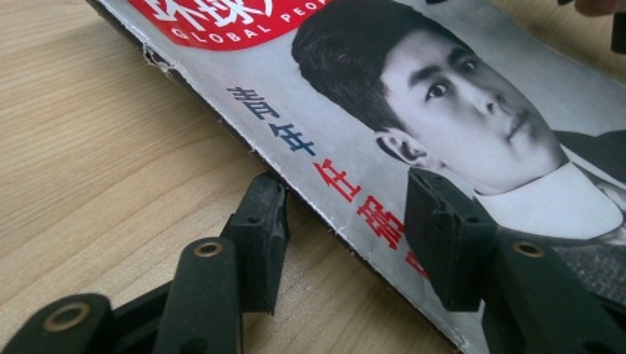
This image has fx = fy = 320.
1. Which is nearer to the camera, would you say: the spot at column 451, row 31 or the spot at column 133, row 15?
The spot at column 133, row 15
2. Report the depth value at the spot at column 272, row 160.
Around 9.1 cm
3. The spot at column 24, row 95 to the spot at column 263, row 84, how far?
Around 8.7 cm
4. Can you tell if the spot at column 263, row 84 is more than 6 cm away from the camera? Return a boolean.
True
5. Tell me the distance between the camera and the spot at column 164, row 263.
Around 9.6 cm
6. Depth reading at the spot at column 24, row 95?
Around 11.6 cm
7. Estimate depth: the spot at column 297, row 105.
Around 12.2 cm
